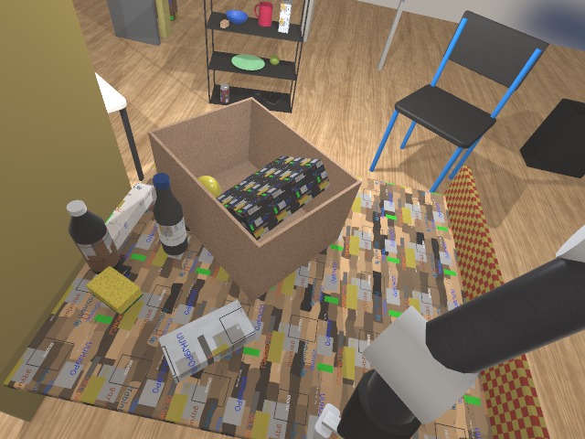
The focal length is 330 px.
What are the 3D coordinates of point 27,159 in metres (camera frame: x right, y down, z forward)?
(-0.652, -0.147, 0.816)

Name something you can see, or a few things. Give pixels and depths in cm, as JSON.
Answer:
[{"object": "box", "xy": [129, 213], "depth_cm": 81.2}, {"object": "bottle", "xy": [92, 238], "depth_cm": 65.5}, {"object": "sponge", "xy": [114, 290], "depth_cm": 69.2}]

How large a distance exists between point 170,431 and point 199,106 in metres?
1.895

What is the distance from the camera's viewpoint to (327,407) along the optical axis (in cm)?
46.2

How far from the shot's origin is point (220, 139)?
920 mm

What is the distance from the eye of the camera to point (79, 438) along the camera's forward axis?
3.399 feet

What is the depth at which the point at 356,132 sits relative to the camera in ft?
7.680

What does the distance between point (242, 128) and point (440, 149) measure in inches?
73.01

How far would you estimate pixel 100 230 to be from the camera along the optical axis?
2.169ft

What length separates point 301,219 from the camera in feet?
2.138

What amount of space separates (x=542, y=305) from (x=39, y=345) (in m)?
0.804

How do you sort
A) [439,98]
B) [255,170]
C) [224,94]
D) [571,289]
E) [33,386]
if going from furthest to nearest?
1. [224,94]
2. [439,98]
3. [255,170]
4. [33,386]
5. [571,289]

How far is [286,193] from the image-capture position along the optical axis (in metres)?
0.685

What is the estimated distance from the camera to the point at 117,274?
0.715 meters

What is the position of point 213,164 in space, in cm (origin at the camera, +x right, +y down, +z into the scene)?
(-23.0, -16.1, 96.4)

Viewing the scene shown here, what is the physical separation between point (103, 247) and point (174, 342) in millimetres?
249

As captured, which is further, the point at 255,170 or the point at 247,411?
the point at 255,170

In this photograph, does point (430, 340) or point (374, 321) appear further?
point (374, 321)
